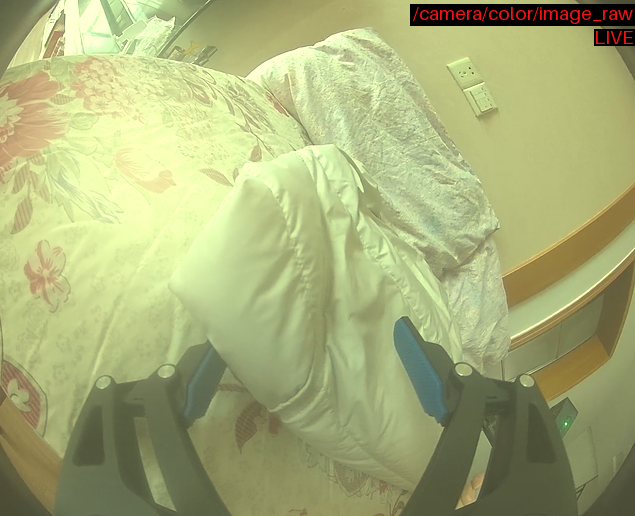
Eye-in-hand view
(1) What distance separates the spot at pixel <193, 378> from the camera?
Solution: 7.1cm
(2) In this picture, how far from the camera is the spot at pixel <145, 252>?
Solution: 10.2cm
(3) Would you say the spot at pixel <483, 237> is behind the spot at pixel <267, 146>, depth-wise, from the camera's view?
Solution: yep
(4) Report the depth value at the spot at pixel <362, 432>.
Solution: 10.4cm
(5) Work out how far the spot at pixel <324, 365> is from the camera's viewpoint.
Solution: 10.8cm
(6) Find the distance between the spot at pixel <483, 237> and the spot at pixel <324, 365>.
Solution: 62.2cm
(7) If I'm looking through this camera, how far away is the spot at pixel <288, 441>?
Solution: 12.4cm
